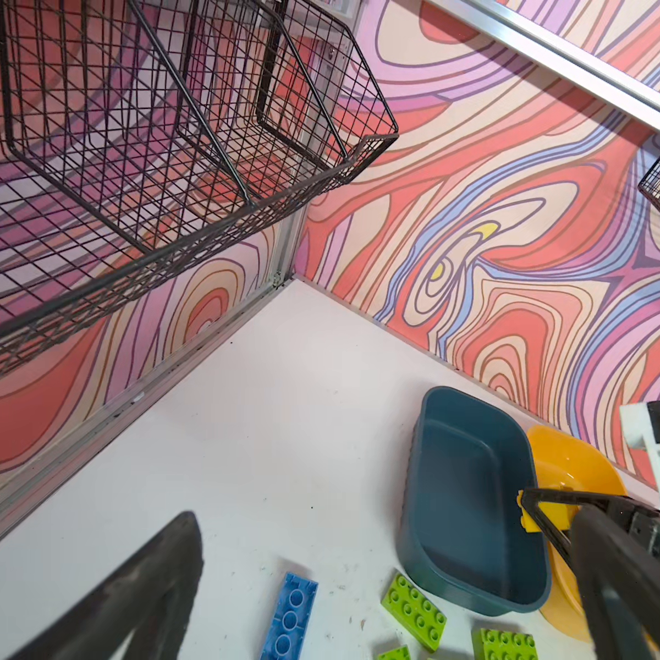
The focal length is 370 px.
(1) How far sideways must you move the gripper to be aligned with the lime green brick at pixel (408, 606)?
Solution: My estimate is 3.0 cm to the right.
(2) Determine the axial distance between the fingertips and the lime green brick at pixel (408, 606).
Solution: Approx. 15.0 cm.
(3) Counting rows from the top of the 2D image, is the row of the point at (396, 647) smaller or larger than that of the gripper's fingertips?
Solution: The row number is larger for the point at (396, 647).
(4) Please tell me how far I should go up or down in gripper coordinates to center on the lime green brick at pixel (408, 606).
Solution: Shift 31.2 cm down.
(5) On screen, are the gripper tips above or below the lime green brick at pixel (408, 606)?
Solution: In the shot, the gripper tips are above the lime green brick at pixel (408, 606).
